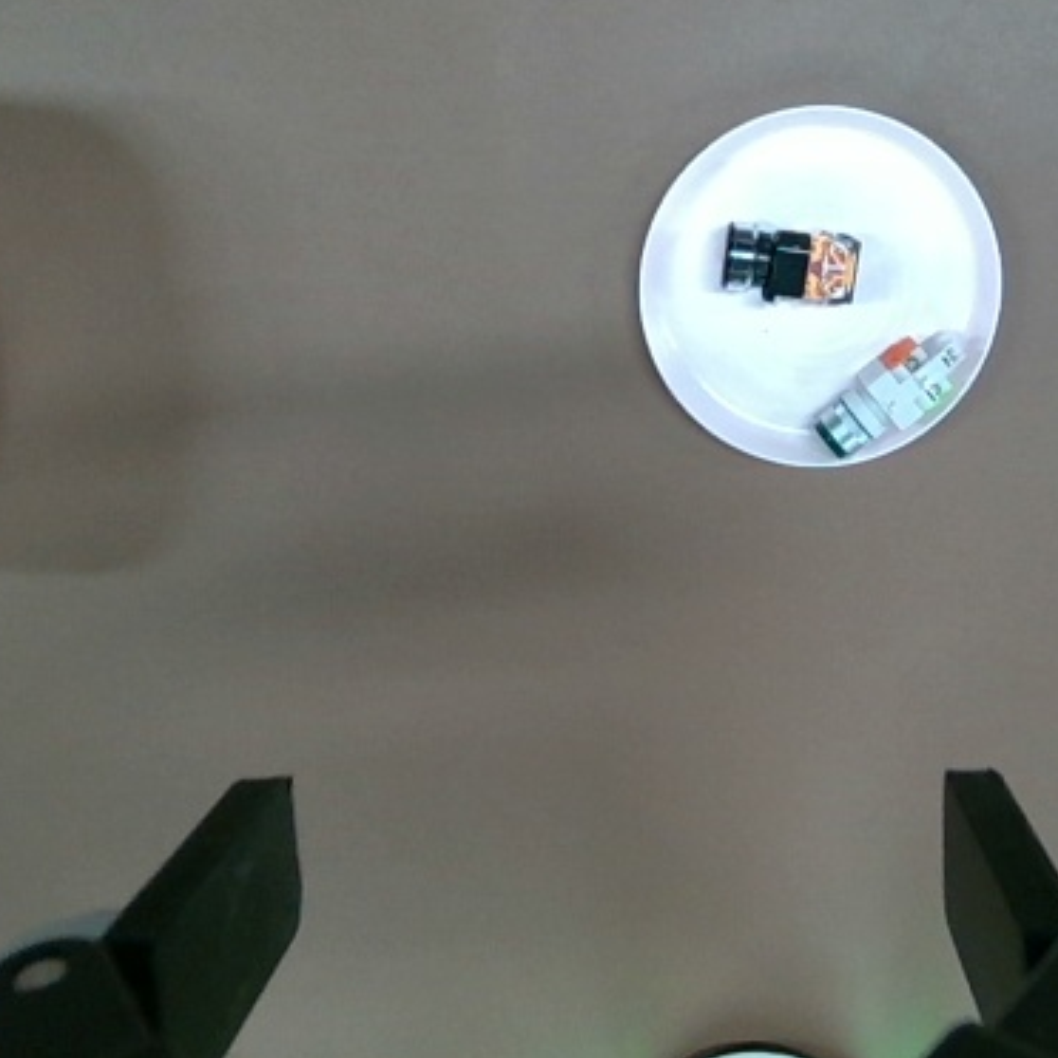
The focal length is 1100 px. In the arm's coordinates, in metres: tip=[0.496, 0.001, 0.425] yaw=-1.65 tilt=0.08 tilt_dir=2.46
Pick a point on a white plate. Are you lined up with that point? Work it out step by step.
White plate: at (752, 368)
Where the gripper would land: (700, 360)
Offset right in the picture ≈ 0.027 m
Offset up in the picture ≈ -0.005 m
Picture right, in the arm's axes = (cos(yaw), sin(yaw)) = (cos(-1.65), sin(-1.65)) = (-0.079, -0.997)
Picture up, in the arm's axes = (-sin(yaw), cos(yaw)) = (0.997, -0.079)
Move = offset right · picture right + offset up · picture up = 0.027 · (-0.079, -0.997) + (-0.005) · (0.997, -0.079) = (-0.007, -0.027) m
Target = tip + move = (0.496, 0.001) + (-0.007, -0.027) = (0.489, -0.026) m
Distance to move = √((-0.007)² + (-0.027)²) = 0.028 m
Lined up (within 0.02 m)? 0.028 ≥ 0.02, so no
